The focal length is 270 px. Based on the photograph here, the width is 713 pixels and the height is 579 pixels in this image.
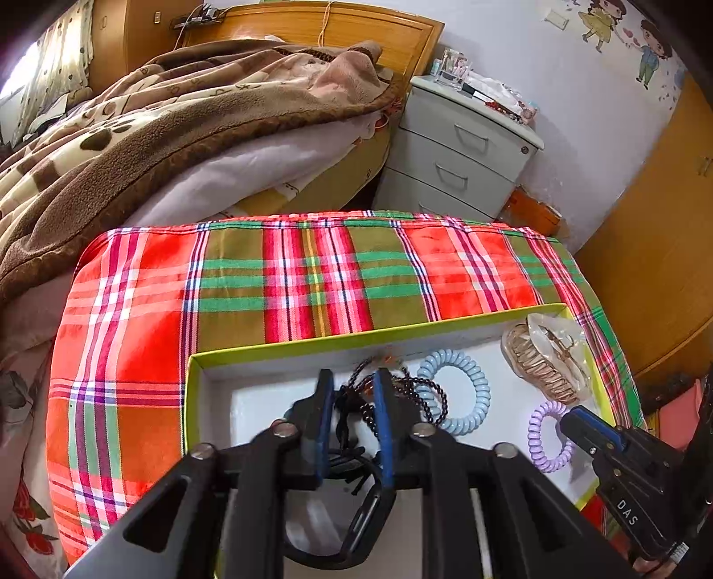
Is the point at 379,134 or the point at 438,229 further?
the point at 379,134

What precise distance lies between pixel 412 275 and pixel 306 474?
0.161 meters

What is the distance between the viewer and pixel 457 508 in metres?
0.047

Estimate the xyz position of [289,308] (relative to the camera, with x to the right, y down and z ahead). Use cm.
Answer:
(-3.9, 0.2, 16.6)

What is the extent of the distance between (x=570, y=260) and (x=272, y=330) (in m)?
0.399

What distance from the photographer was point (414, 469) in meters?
0.067

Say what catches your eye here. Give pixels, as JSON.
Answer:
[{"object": "dark beaded bracelet", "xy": [414, 392]}]

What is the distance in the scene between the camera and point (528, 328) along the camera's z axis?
6.07 inches

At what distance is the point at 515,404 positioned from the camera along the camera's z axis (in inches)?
6.33

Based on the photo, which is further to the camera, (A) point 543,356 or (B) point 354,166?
(B) point 354,166

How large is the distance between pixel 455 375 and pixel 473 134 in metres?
0.710

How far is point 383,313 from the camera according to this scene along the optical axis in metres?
0.178

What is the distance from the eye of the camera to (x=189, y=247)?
16.9cm

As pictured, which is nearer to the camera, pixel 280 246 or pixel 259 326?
pixel 259 326

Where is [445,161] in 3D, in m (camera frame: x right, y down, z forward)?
(0.267, -0.418, 0.680)

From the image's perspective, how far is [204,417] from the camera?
0.355ft

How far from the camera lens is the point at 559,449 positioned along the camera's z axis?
5.69 inches

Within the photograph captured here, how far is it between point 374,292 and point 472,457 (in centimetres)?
13.1
